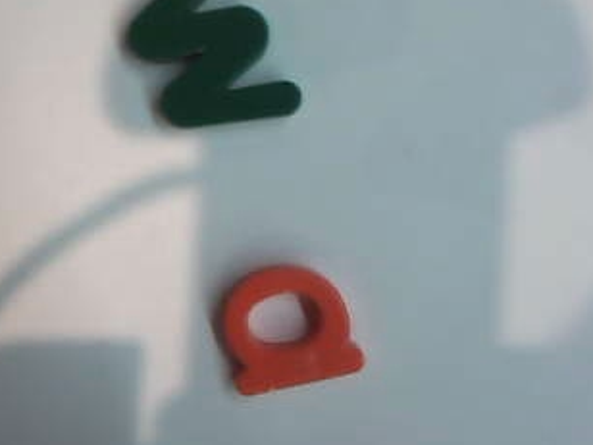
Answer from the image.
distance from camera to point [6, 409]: 15.9 centimeters
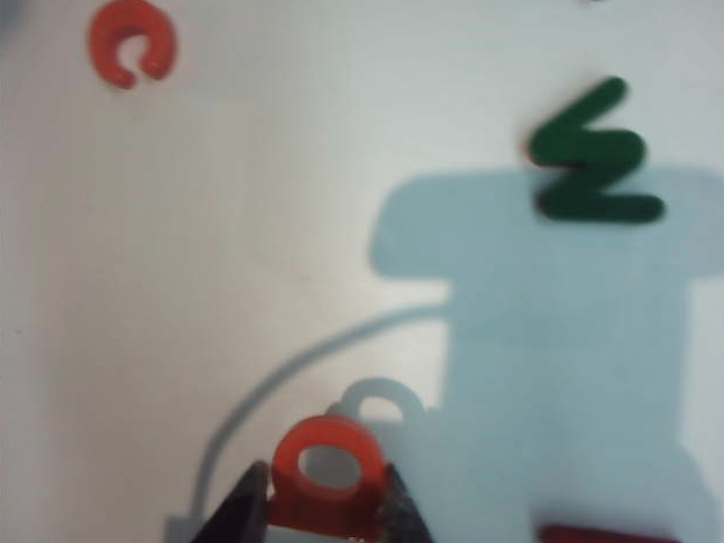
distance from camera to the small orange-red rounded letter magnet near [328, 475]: 13.6 centimeters
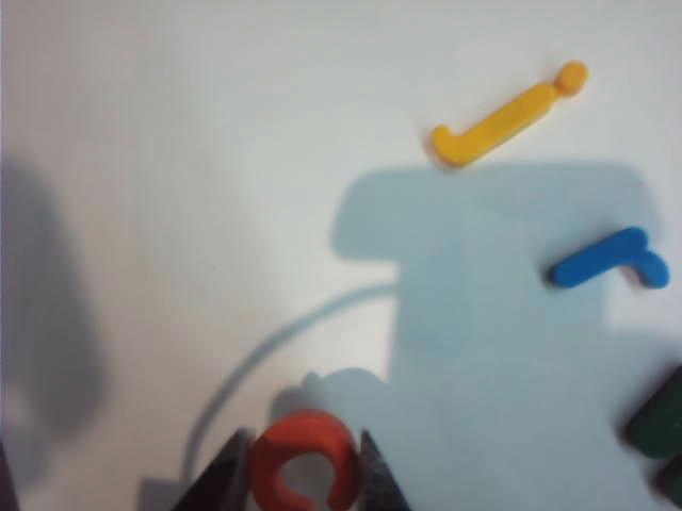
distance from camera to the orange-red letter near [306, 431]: 10.1 centimeters
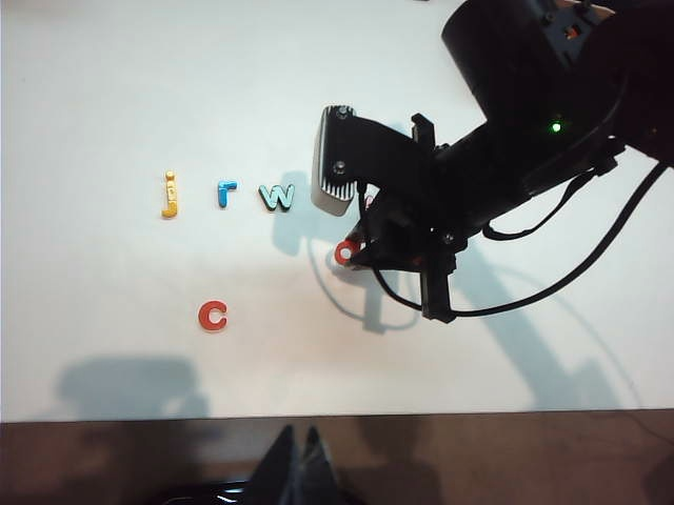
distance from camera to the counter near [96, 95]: 43.5 centimeters
